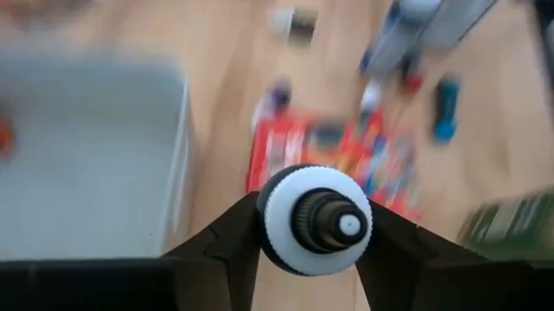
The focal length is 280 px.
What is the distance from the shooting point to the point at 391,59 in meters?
0.25

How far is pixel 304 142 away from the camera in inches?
8.07

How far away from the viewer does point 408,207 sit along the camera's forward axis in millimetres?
193

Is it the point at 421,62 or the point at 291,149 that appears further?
the point at 421,62

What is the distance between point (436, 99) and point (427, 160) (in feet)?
0.23

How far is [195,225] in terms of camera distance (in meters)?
0.21

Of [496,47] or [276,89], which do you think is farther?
[496,47]

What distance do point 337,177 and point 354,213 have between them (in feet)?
0.05

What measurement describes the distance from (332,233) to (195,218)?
17.5 centimetres

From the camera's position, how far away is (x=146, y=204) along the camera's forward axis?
215mm

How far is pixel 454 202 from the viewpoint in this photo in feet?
0.80

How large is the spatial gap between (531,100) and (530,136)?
47 mm

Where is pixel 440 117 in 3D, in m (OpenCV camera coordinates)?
(0.151, -0.038, 0.262)

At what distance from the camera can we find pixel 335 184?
77mm

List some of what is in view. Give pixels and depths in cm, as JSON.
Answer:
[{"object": "small white-capped bottle", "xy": [316, 219], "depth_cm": 6.6}]

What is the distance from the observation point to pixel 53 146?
22.3 centimetres

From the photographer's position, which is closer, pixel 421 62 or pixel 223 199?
pixel 223 199

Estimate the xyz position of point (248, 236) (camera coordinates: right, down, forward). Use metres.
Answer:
(-0.008, 0.021, 0.076)
